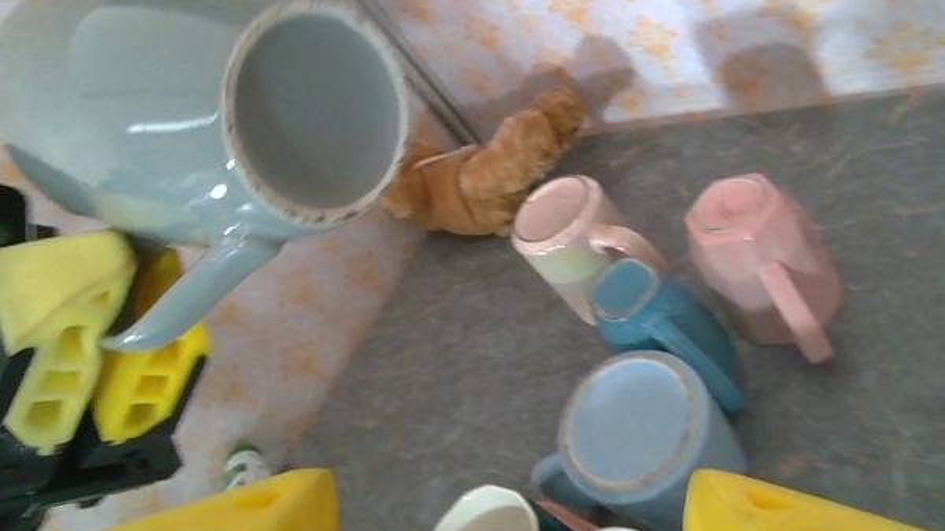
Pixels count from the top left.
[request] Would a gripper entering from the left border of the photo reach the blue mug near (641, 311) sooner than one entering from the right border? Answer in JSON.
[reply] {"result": "no"}
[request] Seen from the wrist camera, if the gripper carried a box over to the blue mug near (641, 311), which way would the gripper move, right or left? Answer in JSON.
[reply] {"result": "right"}
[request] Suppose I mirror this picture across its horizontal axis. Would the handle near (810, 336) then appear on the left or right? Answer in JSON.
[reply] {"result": "right"}
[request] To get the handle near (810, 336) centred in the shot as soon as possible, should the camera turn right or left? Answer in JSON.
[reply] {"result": "right"}
